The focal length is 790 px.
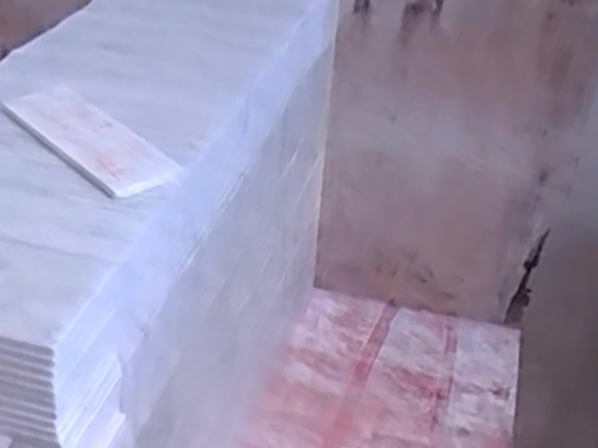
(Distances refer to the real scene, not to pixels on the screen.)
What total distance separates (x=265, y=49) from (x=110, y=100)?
266 mm

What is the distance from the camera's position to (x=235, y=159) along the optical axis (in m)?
0.986

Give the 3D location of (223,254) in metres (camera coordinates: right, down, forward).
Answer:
(-0.098, 0.040, 1.034)

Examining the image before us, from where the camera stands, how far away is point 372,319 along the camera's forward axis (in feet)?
5.637

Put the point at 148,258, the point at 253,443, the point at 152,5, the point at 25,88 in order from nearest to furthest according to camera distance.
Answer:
1. the point at 148,258
2. the point at 25,88
3. the point at 152,5
4. the point at 253,443

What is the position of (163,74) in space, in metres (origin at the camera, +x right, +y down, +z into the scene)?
(-0.177, -0.196, 1.070)

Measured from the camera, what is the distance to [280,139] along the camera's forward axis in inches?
46.66

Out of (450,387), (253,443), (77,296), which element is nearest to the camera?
(77,296)

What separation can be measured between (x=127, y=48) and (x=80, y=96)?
0.214 m

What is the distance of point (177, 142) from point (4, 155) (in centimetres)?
17.7

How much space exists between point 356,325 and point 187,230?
3.056 feet

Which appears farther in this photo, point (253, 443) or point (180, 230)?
point (253, 443)

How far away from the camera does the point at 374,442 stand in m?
1.436

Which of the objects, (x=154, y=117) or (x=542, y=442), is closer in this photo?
(x=154, y=117)

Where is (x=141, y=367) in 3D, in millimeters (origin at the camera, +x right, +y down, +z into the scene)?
(-162, 149, 824)

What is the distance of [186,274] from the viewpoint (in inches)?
35.91

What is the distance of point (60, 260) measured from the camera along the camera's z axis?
69.9 centimetres

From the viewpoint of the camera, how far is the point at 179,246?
0.843 meters

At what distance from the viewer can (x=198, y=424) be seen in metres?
1.104

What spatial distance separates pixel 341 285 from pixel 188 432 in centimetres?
77.8

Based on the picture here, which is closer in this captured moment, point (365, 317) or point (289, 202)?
point (289, 202)

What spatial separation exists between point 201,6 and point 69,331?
793 mm

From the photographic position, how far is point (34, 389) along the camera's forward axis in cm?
63.4
